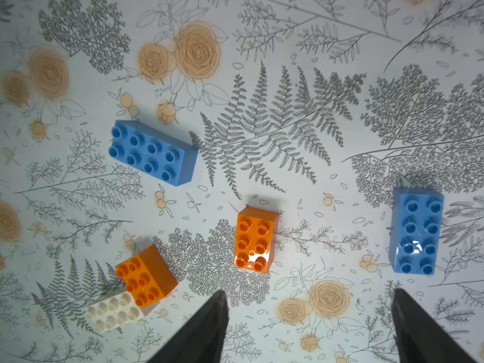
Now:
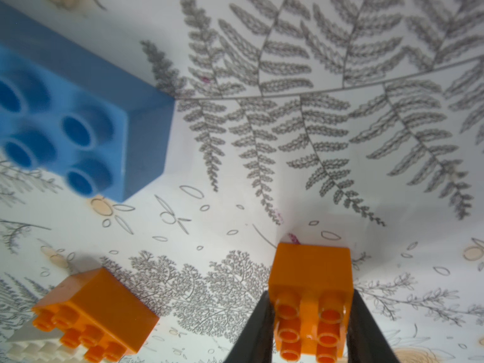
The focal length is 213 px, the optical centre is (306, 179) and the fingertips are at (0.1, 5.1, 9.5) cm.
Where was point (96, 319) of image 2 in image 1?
[148, 268]
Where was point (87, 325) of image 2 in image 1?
[142, 273]
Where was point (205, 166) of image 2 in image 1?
[208, 174]
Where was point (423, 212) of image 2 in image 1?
[298, 183]
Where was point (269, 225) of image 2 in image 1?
[236, 201]
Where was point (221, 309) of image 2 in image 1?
[215, 267]
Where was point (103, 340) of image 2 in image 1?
[147, 286]
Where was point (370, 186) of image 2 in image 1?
[273, 174]
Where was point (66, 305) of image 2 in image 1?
[135, 258]
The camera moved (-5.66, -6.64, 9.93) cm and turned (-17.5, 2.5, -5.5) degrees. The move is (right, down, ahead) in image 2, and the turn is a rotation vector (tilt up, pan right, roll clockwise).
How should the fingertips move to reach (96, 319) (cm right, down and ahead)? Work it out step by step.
Same point in image 1: (148, 268)
Lens distortion: small
Without the rotation = (148, 268) rotated by (17.5, -2.5, 5.5) degrees = (140, 185)
Disparity in y = 185 − 319 = -134 px
Pixels from centre = 185 − 179 = 6 px
Depth = (focal length × move down − pixels from centre × move ahead) ÷ disparity = (213 × (-6.64) − 6 × 9.93) ÷ (-134) = (-1414.32 − 59.58) ÷ (-134) = -1473.9 ÷ (-134) = 11.0 cm
Right of the camera ≈ -10.9 cm
Down from the camera ≈ 6.8 cm
Offset = (right, down, depth) − fingertips = (-10.9, 6.8, 11.0) − (0.1, 5.1, 9.5) = (-11.0, 1.7, 1.5) cm
Would closing now pinch that exact spot? no
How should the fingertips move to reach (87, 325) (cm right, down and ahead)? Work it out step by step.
Same point in image 1: (142, 273)
Lens distortion: small
Without the rotation = (142, 273) rotated by (17.5, -2.5, 5.5) degrees = (134, 189)
Disparity in y = 189 − 325 = -136 px
Pixels from centre = 189 − 179 = 10 px
Depth = (focal length × move down − pixels from centre × move ahead) ÷ disparity = (213 × (-6.64) − 10 × 9.93) ÷ (-136) = (-1414.32 − 99.3) ÷ (-136) = -1513.62 ÷ (-136) = 11.1 cm
Right of the camera ≈ -11.5 cm
Down from the camera ≈ 7.1 cm
Offset = (right, down, depth) − fingertips = (-11.5, 7.1, 11.1) − (0.1, 5.1, 9.5) = (-11.6, 2.0, 1.6) cm
Would closing now pinch that exact spot? no
